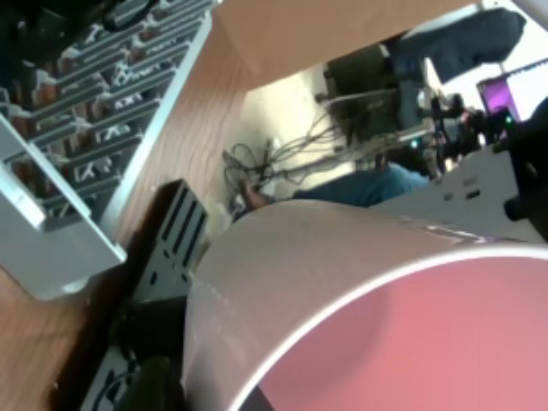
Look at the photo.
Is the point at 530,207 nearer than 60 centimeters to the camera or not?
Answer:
Yes
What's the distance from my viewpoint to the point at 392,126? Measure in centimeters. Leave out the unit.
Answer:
363
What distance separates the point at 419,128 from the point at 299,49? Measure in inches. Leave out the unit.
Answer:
92
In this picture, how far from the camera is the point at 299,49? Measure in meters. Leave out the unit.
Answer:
0.91
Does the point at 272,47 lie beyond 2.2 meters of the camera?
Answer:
No
